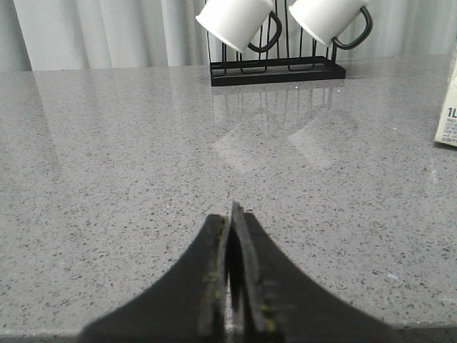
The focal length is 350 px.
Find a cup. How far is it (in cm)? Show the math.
Pixel: (324, 18)
Endpoints: (300, 25), (372, 25)
Apparent size = 372 - 300 = 72 px
Real size ≈ 10.6 cm
Distance = focal length · real size / apparent size = 350 · 10.6 / 72 = 51.5 cm
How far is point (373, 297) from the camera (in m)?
0.183
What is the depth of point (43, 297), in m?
0.194
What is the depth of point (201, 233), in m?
0.103
